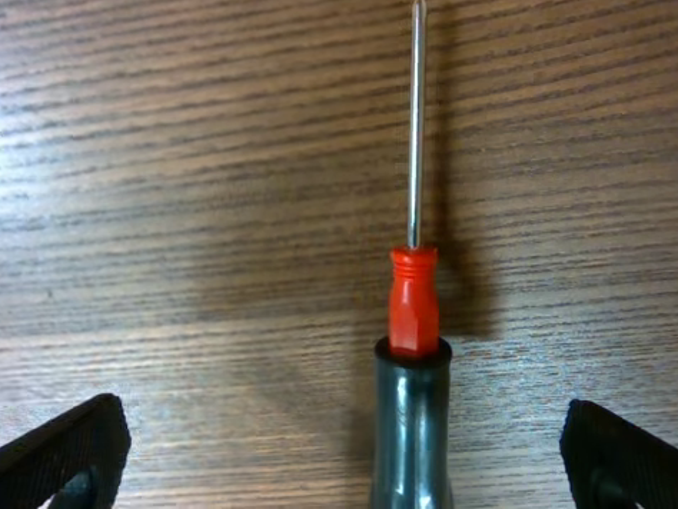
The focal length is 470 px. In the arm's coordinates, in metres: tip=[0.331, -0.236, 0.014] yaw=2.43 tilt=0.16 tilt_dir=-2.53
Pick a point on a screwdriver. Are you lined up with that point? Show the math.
Screwdriver: pixel (414, 302)
Going straight down, the gripper lands at: (339, 359)
Error right in the picture ≈ 0.016 m
Error up in the picture ≈ 0.022 m
Picture right, in the arm's axes = (cos(yaw), sin(yaw)) = (cos(2.43), sin(2.43)) = (-0.757, 0.653)
Picture up, in the arm's axes = (-sin(yaw), cos(yaw)) = (-0.653, -0.757)
Move = error right × picture right + error up × picture up = 0.016 × (-0.757, 0.653) + 0.022 × (-0.653, -0.757) = (-0.026, -0.006) m
Goal = tip + move = (0.331, -0.236) + (-0.026, -0.006) = (0.305, -0.242) m
Distance to move = √((-0.026)² + (-0.006)²) = 0.027 m
Lined up (within 0.02 m)? 0.027 ≥ 0.02, so no
